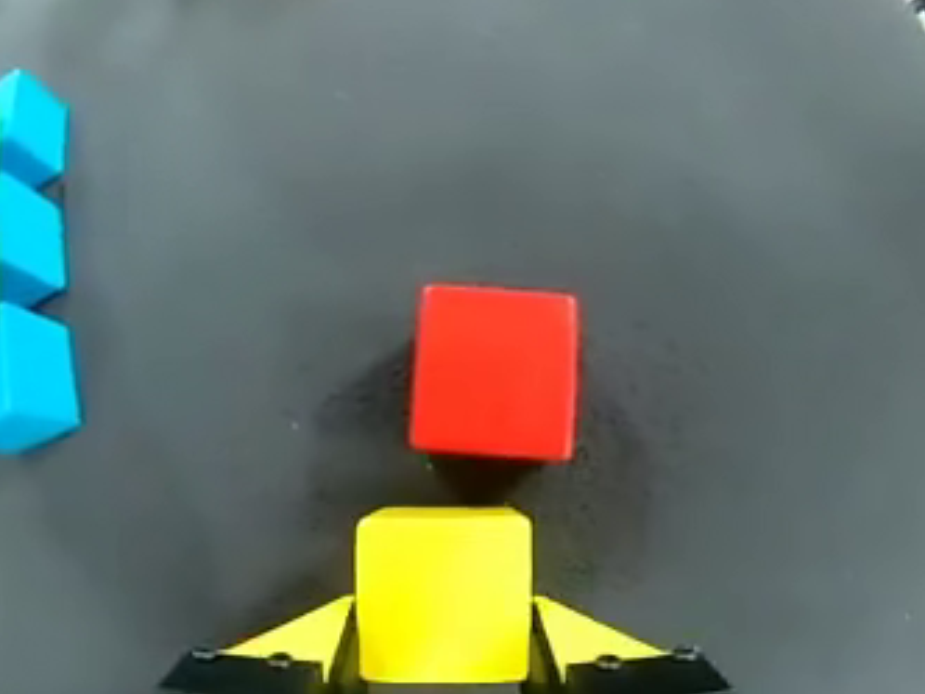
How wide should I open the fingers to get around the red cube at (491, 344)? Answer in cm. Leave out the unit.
2.9
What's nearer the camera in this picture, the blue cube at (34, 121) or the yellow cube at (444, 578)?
yellow cube
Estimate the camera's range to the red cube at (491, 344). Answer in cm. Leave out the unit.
10.8
